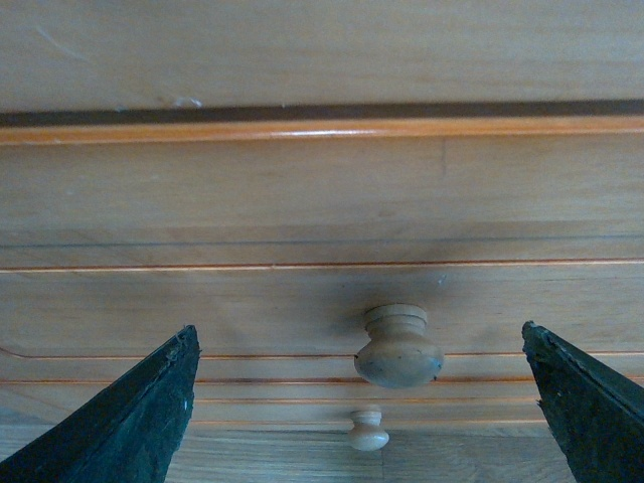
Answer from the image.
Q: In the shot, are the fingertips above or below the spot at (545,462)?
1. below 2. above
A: 2
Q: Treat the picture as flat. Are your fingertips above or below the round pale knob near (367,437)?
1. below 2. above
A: 2
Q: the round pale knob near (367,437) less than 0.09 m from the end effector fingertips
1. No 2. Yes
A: 1
